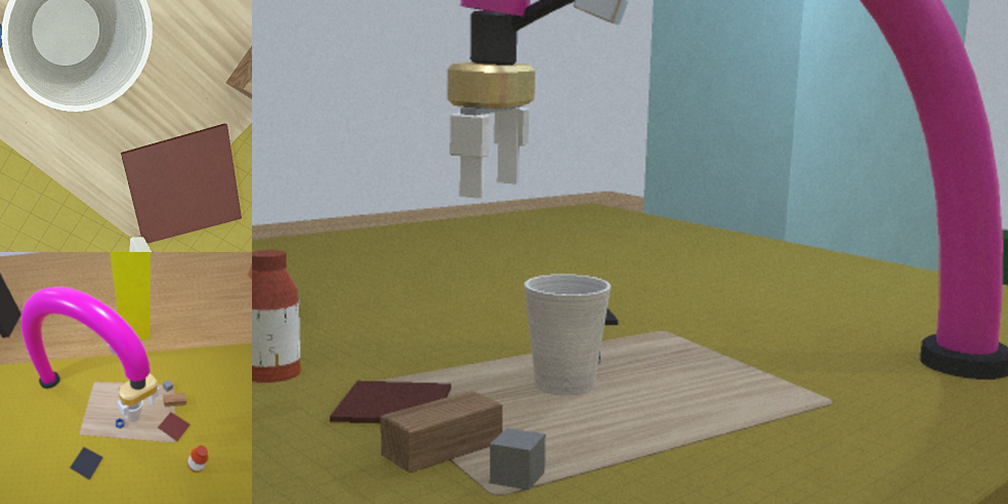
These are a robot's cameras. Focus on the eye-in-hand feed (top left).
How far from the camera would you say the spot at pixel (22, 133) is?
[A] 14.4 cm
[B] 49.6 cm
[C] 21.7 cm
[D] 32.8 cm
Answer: [D] 32.8 cm
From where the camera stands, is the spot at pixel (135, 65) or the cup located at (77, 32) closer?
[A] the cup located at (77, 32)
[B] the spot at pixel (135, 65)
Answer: [B] the spot at pixel (135, 65)
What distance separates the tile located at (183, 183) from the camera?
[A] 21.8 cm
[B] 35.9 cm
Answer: [B] 35.9 cm
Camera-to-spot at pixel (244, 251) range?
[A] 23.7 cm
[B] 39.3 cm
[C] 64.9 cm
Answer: [B] 39.3 cm
